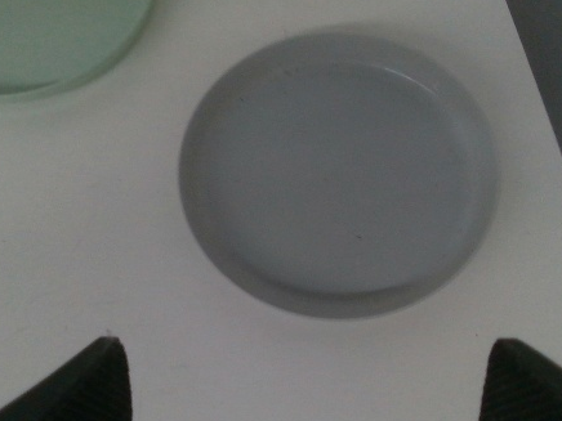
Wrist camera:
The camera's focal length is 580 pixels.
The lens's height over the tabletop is 13.2 inches.
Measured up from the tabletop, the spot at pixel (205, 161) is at 0.0 inches.
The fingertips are 8.4 inches off the tabletop.
